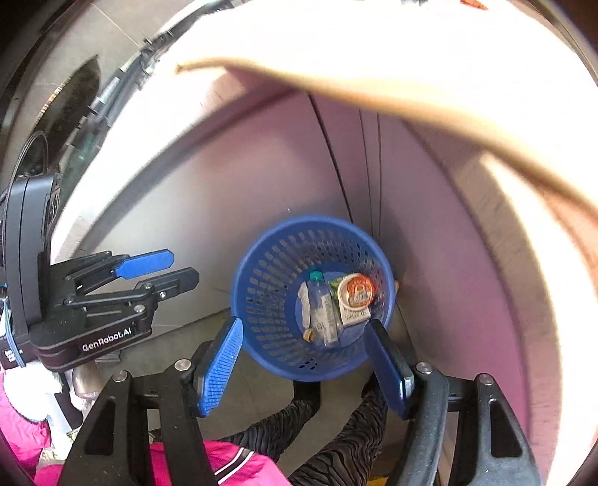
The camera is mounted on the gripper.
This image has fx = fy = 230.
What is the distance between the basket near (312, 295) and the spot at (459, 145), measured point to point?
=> 51.2 centimetres
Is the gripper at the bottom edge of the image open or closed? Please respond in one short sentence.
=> The gripper at the bottom edge is open.
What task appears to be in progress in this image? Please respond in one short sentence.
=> A person appears to be using hand-held grippers to handle a basket or to place discarded items in it.
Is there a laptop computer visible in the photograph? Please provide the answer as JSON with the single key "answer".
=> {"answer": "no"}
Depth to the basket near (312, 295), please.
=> 55.8 centimetres
